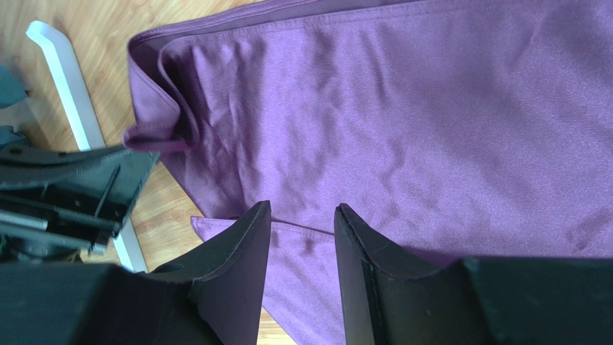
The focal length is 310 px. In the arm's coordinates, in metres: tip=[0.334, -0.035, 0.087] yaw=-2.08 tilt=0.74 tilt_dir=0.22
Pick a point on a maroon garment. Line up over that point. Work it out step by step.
Maroon garment: at (415, 110)
Going straight down, the gripper lands at: (360, 163)
Error right in the picture ~ 0.033 m
Error up in the picture ~ 0.038 m
Picture right, in the arm's axes = (cos(yaw), sin(yaw)) = (cos(-2.08), sin(-2.08)) = (-0.487, -0.873)
Picture up, in the arm's axes = (-sin(yaw), cos(yaw)) = (0.873, -0.487)
Move = error right * picture right + error up * picture up = 0.033 * (-0.487, -0.873) + 0.038 * (0.873, -0.487) = (0.017, -0.047) m
Target = tip + move = (0.334, -0.035) + (0.017, -0.047) = (0.351, -0.082) m
Length of the move = sqrt(0.017**2 + (-0.047)**2) = 0.050 m
Lined up already (within 0.02 m)? 0.050 >= 0.02, so no
